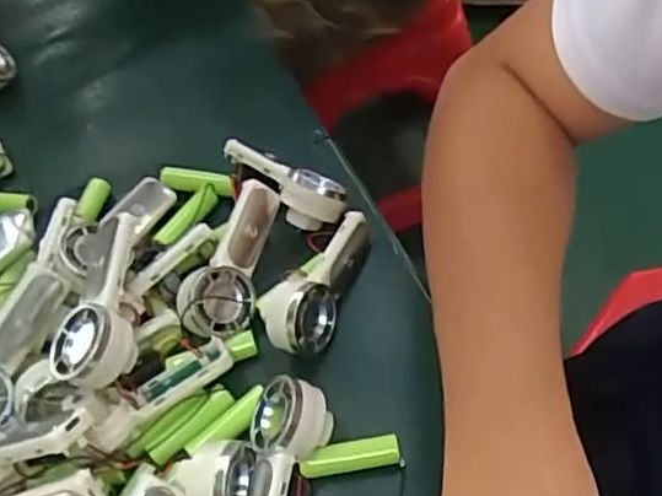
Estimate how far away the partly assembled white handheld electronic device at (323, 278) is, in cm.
41.0
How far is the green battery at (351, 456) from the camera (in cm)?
35.8
